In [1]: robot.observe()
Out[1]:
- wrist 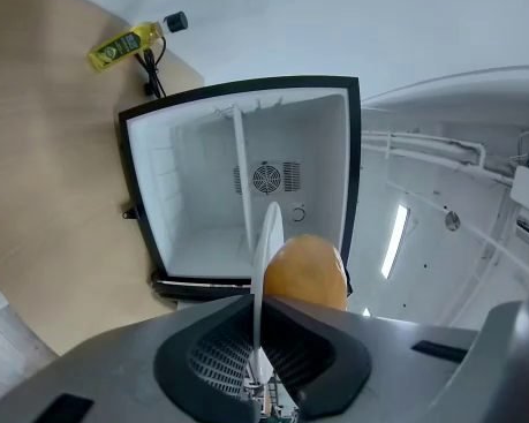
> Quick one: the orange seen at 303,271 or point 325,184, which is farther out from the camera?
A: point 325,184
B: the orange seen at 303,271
A: point 325,184
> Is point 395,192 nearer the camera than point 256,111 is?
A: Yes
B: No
B: No
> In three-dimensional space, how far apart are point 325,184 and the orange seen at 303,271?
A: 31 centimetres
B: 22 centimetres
A: 31 centimetres
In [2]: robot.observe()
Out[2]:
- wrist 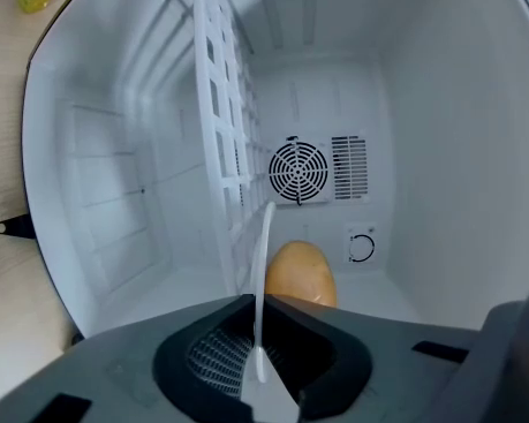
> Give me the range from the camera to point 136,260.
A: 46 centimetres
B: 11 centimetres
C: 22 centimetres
C: 22 centimetres
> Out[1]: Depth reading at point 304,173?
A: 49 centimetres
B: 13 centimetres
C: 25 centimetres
A: 49 centimetres
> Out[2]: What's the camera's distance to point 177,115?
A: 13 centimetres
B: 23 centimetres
B: 23 centimetres
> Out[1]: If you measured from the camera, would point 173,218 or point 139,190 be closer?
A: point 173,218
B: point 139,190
B: point 139,190
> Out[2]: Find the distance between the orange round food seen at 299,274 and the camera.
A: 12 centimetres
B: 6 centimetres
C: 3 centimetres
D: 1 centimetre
A: 12 centimetres
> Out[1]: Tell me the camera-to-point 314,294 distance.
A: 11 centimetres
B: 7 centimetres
A: 11 centimetres
